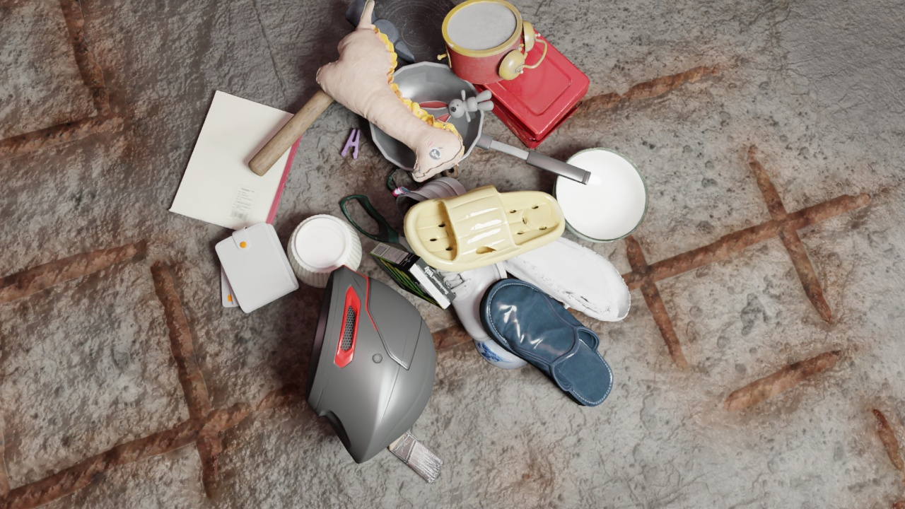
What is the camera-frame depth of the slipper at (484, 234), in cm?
91.4
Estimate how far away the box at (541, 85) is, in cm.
105.3
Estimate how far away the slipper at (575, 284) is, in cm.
100.9
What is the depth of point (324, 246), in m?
0.947
